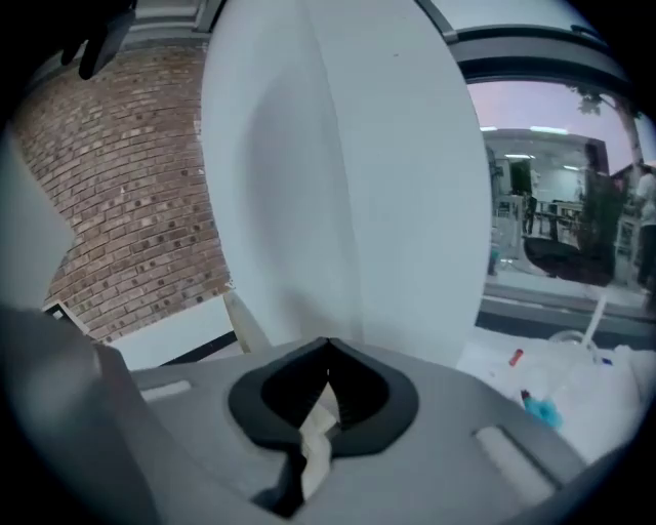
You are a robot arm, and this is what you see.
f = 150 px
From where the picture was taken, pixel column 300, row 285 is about 26.4 cm away.
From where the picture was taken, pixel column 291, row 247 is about 24.8 cm away.
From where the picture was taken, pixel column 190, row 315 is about 74.4 cm away.
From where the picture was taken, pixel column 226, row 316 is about 89.5 cm away.
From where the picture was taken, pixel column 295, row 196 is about 19.9 cm away.
